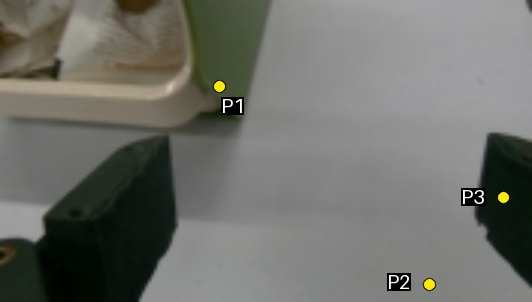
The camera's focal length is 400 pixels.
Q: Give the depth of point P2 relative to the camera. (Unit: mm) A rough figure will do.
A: 159 mm
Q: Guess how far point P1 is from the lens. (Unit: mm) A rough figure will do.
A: 168 mm
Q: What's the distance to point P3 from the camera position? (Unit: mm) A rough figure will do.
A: 82 mm
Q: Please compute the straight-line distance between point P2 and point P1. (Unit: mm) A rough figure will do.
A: 117 mm
